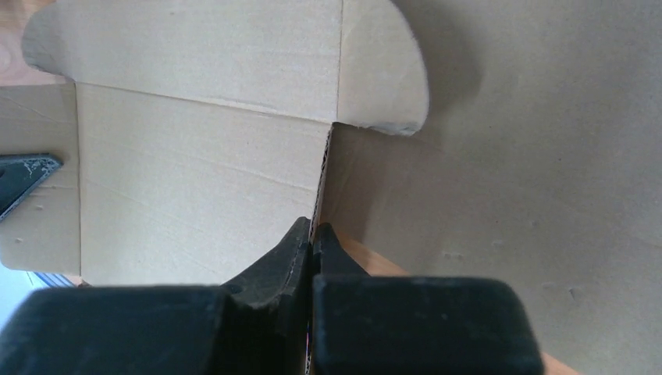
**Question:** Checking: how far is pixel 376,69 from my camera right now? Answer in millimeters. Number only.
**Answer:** 136

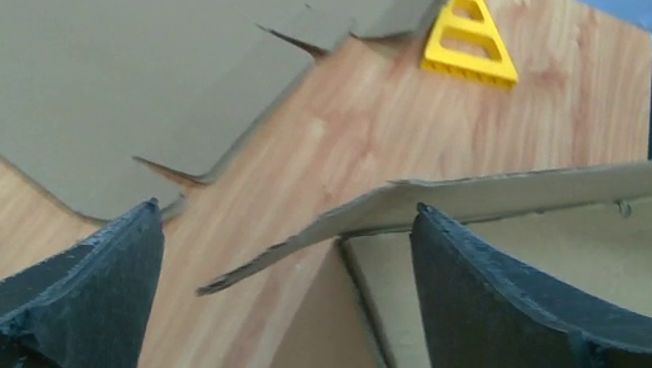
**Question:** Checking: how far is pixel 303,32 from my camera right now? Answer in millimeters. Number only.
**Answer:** 502

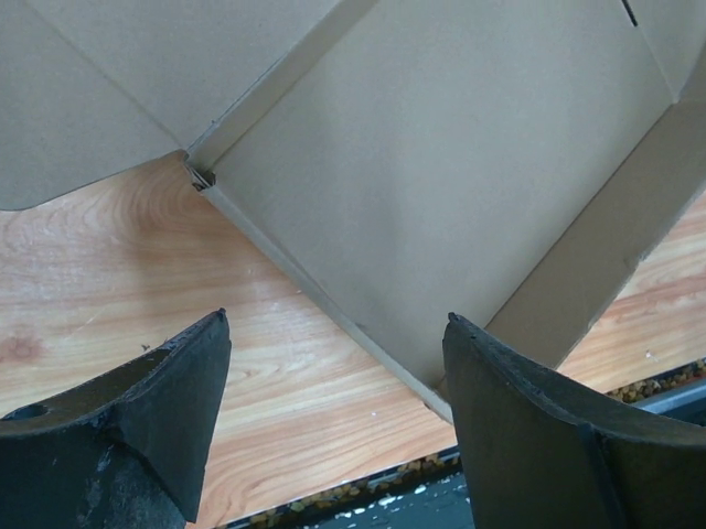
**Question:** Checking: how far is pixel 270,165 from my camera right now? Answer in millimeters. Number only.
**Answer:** 227

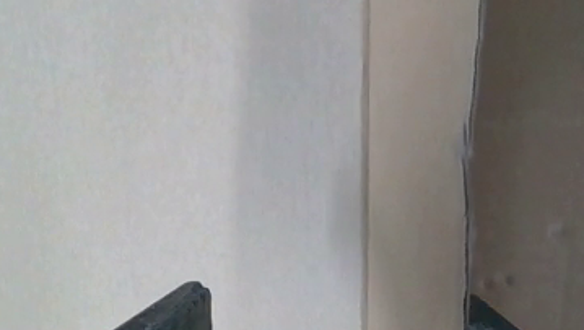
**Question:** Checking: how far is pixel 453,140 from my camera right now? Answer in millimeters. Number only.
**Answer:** 172

